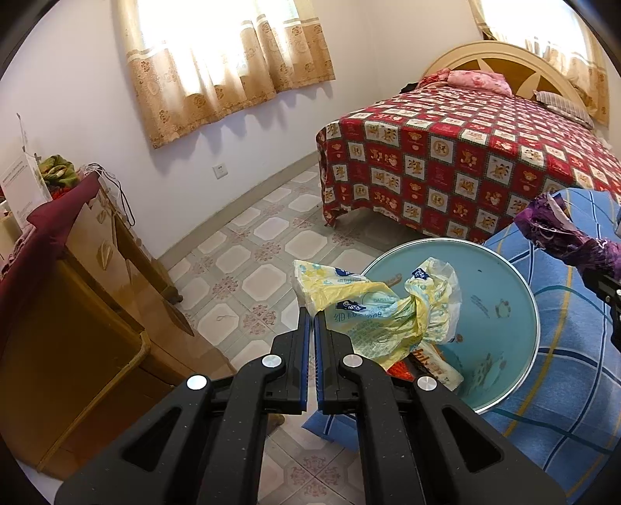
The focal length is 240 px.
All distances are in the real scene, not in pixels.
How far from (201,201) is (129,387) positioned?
1.37 m

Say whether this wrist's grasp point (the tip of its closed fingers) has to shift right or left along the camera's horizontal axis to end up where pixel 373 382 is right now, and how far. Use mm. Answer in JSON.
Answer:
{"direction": "right", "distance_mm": 20}

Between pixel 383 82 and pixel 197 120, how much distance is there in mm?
2219

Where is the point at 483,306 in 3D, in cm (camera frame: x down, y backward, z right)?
(7.3, -27.2, 24.5)

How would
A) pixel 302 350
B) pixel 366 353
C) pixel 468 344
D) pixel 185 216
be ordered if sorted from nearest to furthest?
pixel 302 350, pixel 366 353, pixel 468 344, pixel 185 216

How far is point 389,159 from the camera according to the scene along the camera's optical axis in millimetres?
789

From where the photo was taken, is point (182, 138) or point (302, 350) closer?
point (302, 350)

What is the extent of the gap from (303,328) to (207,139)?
4.982ft

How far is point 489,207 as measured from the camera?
60.4 centimetres

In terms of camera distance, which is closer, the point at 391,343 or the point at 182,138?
the point at 391,343

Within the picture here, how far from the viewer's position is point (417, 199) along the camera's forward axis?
81.3cm

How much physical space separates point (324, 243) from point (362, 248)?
20.3cm

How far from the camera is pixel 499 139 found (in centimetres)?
48.5

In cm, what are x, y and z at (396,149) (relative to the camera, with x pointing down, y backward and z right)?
(-36.9, -73.7, 29.8)

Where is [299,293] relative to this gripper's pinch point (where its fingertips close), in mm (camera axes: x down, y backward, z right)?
(-14, -1, -6)

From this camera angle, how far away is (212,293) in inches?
45.27

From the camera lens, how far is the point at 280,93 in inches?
57.39

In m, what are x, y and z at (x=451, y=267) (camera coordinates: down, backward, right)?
(0.010, -0.174, 0.116)

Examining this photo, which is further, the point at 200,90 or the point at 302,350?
the point at 200,90

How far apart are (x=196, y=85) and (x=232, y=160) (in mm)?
583

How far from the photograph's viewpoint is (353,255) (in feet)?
3.68

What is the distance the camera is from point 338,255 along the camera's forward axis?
3.747 feet

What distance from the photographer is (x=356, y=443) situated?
31.3 cm

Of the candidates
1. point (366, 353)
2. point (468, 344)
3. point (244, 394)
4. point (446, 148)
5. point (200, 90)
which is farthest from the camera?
point (200, 90)

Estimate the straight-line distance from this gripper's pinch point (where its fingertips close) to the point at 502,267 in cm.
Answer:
25.3

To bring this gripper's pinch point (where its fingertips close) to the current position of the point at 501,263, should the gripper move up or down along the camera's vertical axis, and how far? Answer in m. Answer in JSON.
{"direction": "up", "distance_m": 0.025}

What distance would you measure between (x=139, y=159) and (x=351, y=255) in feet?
4.15
